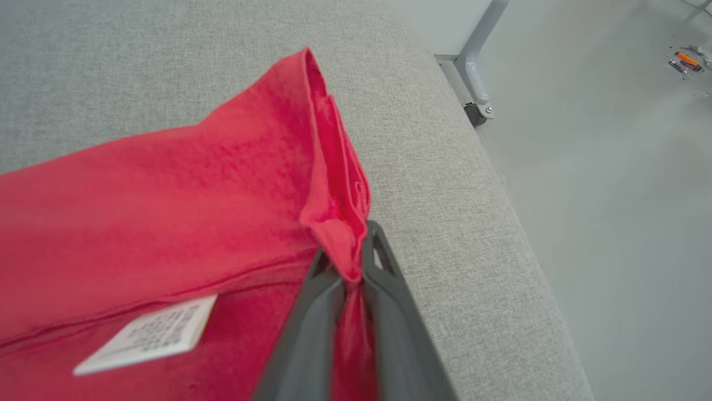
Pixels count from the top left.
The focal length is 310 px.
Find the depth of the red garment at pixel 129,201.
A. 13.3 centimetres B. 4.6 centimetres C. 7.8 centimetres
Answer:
A.
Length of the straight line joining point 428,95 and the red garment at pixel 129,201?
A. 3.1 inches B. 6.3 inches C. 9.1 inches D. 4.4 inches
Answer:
C.
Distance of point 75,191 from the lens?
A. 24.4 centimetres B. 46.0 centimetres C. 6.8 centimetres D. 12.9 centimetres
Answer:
D.
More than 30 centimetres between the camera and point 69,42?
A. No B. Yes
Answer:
A.
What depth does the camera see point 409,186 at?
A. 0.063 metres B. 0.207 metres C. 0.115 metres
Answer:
B.
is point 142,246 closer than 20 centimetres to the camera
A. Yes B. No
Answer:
A.
